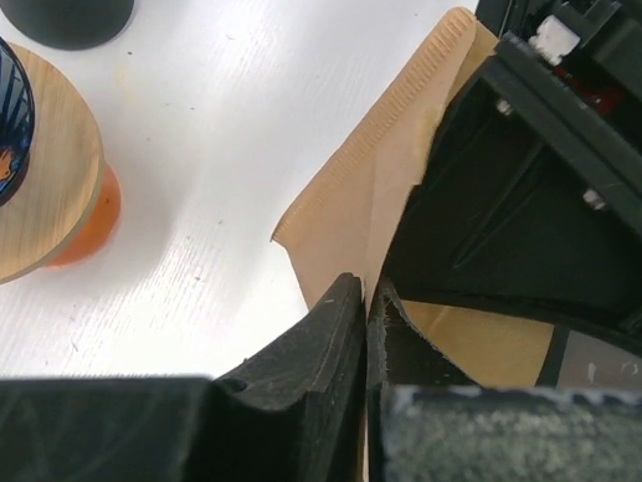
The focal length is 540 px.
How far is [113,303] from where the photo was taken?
0.394m

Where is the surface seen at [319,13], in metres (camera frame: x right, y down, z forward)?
(0.000, -0.191, 0.449)

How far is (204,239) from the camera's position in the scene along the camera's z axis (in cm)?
41.0

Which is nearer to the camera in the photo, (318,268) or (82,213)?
(318,268)

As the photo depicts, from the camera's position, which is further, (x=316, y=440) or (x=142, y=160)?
(x=142, y=160)

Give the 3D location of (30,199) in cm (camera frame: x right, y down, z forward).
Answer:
(-13.0, -1.9, 26.0)

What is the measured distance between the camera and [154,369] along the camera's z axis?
0.393 m

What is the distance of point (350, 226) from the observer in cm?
15.8

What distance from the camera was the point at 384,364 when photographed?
0.279 feet

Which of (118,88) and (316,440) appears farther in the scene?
(118,88)

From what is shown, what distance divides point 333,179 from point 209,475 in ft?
0.439

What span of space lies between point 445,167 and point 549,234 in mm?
33

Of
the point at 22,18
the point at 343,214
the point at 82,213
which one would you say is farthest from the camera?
the point at 22,18

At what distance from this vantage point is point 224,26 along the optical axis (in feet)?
1.424

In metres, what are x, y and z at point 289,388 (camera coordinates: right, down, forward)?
(-0.004, 0.020, 0.076)

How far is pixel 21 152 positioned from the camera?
0.726ft

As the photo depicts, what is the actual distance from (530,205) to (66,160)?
0.221 m

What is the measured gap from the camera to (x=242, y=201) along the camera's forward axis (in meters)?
0.418

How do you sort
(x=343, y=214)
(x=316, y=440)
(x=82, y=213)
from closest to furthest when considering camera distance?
(x=316, y=440)
(x=343, y=214)
(x=82, y=213)

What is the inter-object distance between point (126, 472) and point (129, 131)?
1.347 ft

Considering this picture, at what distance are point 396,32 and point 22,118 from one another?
1.067ft

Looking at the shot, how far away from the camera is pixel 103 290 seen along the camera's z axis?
1.295ft

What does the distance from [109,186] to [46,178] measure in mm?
133
